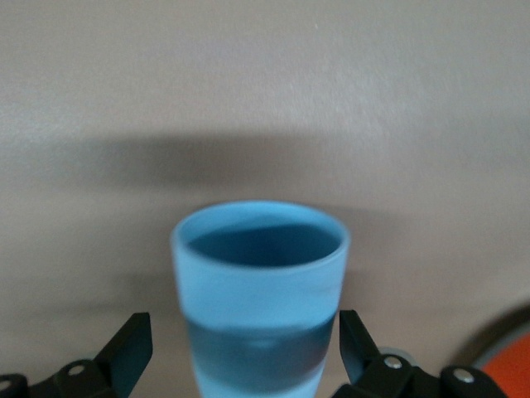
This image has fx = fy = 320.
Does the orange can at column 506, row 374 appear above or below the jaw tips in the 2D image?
below
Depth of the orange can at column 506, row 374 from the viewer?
6.8 inches
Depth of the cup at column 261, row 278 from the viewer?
4.5 inches
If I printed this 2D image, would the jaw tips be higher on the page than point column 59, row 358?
yes
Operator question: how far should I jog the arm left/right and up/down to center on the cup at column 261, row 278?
0.3 inches right and 1.5 inches up
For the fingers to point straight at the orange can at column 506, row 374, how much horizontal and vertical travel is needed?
5.5 inches right and 1.4 inches down
